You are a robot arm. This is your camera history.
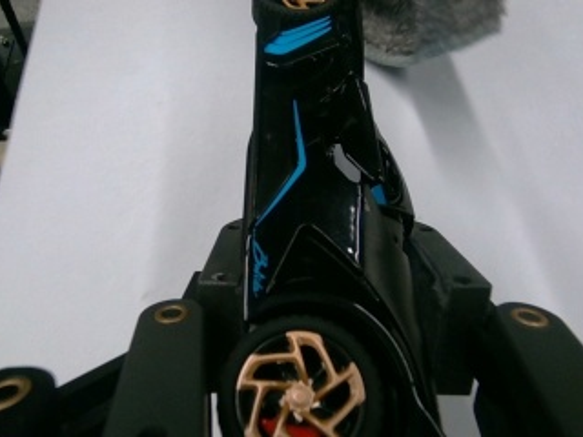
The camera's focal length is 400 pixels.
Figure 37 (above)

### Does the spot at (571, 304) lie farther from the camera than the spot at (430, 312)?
yep

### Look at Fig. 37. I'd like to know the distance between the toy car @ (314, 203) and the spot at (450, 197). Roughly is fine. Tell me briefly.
Best guess: 100 millimetres.

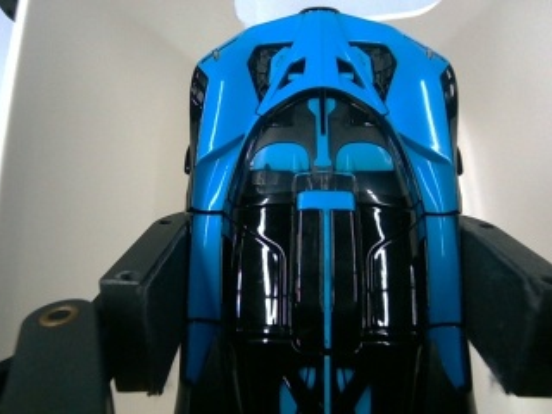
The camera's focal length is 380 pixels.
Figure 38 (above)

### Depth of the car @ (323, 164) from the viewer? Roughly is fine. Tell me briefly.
Its depth is about 76 millimetres.

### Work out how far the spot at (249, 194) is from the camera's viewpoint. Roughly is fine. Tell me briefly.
Close to 76 millimetres.

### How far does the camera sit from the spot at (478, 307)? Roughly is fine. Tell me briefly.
Around 71 millimetres.

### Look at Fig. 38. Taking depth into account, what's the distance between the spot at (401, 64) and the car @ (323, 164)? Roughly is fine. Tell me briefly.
That's roughly 30 millimetres.

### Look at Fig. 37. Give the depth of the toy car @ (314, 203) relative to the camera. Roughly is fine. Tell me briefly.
The camera is 76 millimetres from the toy car @ (314, 203).

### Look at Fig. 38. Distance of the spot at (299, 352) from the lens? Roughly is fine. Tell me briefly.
Roughly 66 millimetres from the viewpoint.

